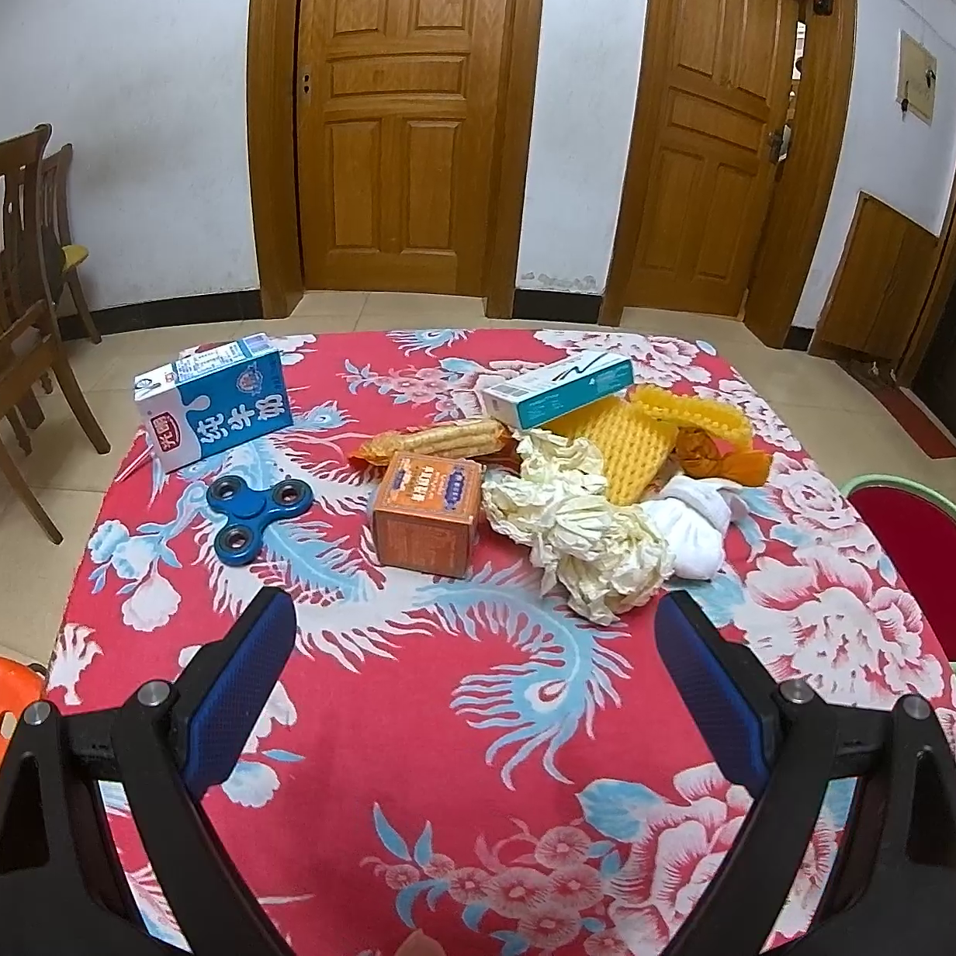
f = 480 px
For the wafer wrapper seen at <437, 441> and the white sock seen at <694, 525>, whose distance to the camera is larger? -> The wafer wrapper
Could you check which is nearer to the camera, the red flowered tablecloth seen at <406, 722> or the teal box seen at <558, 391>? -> The red flowered tablecloth
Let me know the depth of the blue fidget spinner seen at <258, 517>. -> About 26.0 centimeters
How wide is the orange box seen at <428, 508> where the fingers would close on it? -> About 5.2 centimeters
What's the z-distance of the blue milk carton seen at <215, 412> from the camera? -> About 29.4 centimeters
